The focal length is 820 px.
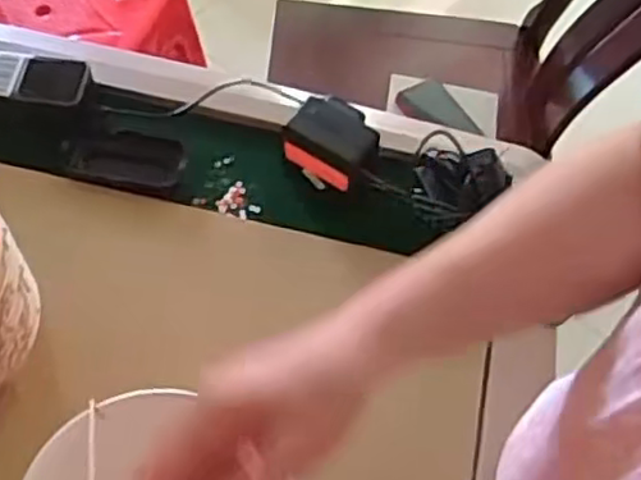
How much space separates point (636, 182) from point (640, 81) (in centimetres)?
61.7

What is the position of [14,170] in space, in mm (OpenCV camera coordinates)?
(-273, -62, 715)

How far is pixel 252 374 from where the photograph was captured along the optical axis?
1.202ft

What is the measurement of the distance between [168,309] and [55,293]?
0.308ft

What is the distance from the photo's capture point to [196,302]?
2.296 ft

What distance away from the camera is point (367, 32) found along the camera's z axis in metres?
1.292

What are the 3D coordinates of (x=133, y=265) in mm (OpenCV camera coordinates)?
(-160, 21, 691)

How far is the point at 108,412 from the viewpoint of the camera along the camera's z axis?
1.643 ft

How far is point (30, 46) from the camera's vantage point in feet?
2.621

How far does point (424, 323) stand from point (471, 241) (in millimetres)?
52

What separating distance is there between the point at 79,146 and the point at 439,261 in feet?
1.548

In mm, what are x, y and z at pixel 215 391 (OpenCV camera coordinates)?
(-47, 66, 363)

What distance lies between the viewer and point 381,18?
1.298 metres

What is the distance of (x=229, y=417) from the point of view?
1.184 ft

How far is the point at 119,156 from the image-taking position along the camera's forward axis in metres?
0.776

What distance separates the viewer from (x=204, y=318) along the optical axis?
700mm
